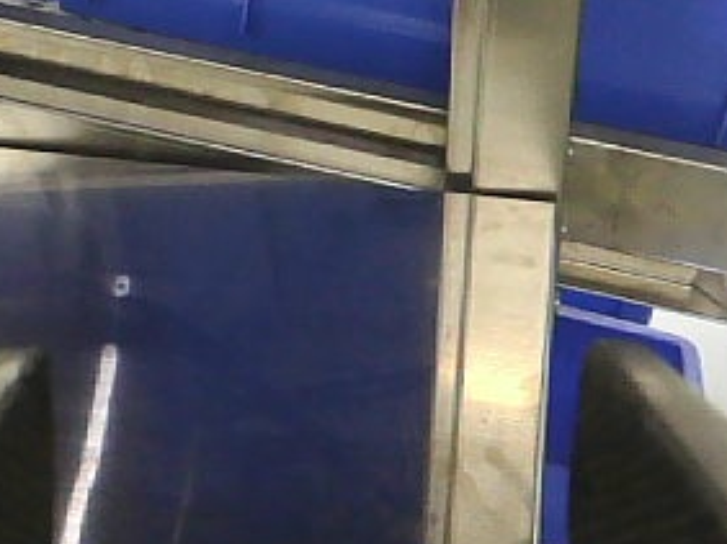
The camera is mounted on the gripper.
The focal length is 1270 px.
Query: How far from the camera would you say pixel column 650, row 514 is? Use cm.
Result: Roughly 10.2 cm from the viewpoint.
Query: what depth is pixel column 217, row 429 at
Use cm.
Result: About 52.9 cm.
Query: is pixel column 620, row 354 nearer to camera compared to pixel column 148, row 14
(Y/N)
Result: Y.
